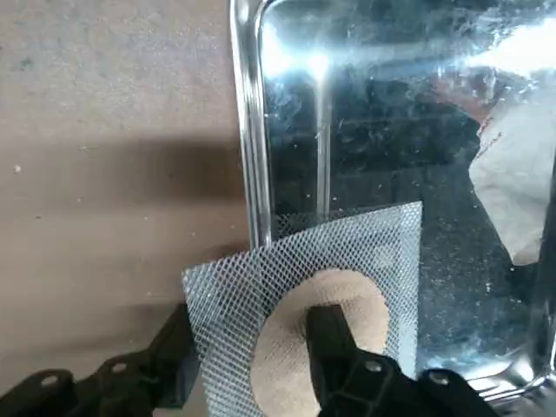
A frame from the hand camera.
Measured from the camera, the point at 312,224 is 165mm away.
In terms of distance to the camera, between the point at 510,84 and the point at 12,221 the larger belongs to the point at 510,84.
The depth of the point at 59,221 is 142mm.
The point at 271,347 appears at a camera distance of 139mm.
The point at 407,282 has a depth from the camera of 161mm.
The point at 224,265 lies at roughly 126mm from the camera.
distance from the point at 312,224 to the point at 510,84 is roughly 122mm
